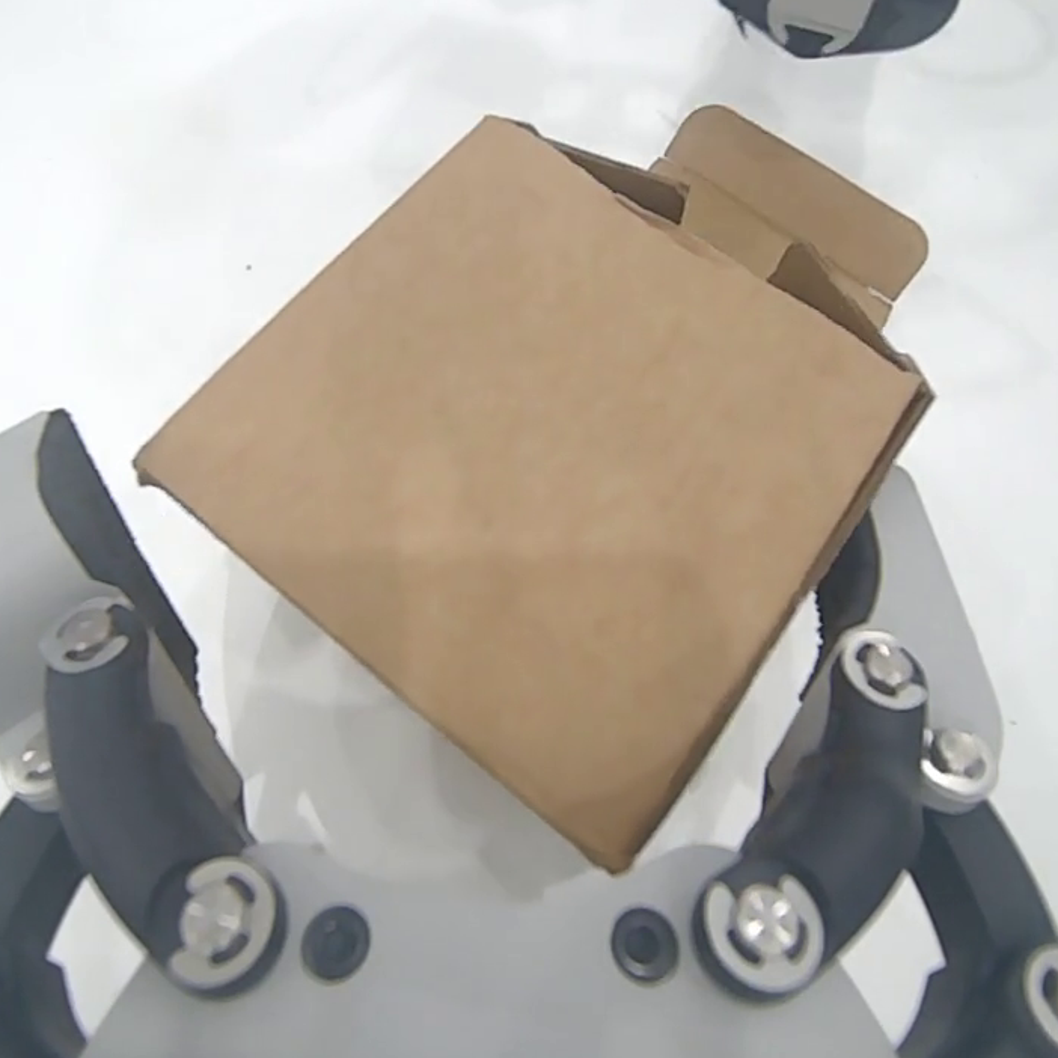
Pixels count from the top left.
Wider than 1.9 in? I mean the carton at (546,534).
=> Yes
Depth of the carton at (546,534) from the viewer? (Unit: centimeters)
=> Roughly 9.3 cm
